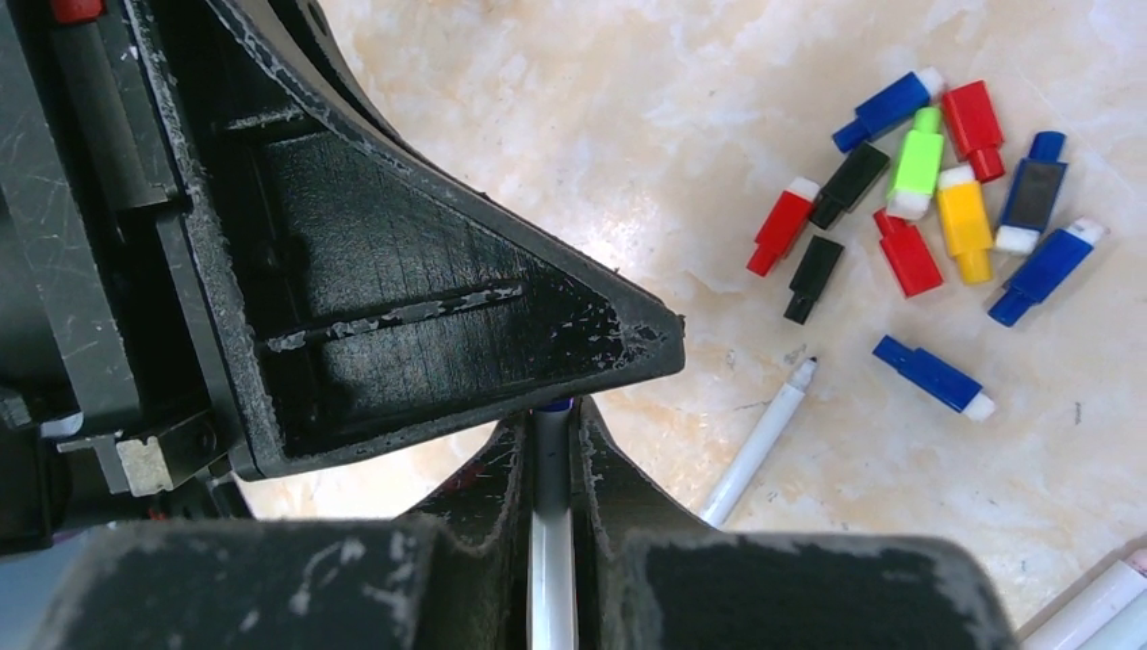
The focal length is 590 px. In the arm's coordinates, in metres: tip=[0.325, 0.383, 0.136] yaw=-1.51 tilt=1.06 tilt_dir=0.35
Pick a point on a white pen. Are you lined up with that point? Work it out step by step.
White pen: at (552, 549)
Spot straight below the gripper: (558, 409)
Offset right in the picture ≈ 0.012 m
Offset up in the picture ≈ -0.027 m
Picture right, in the arm's axes = (cos(yaw), sin(yaw)) = (cos(-1.51), sin(-1.51)) = (0.061, -0.998)
Picture up, in the arm's axes = (-sin(yaw), cos(yaw)) = (0.998, 0.061)
Move = offset right · picture right + offset up · picture up = 0.012 · (0.061, -0.998) + (-0.027) · (0.998, 0.061) = (-0.026, -0.014) m
New position = tip + move = (0.325, 0.383) + (-0.026, -0.014) = (0.299, 0.369) m
Distance to move = √((-0.026)² + (-0.014)²) = 0.030 m
Lined up (within 0.02 m)? 0.030 ≥ 0.02, so no
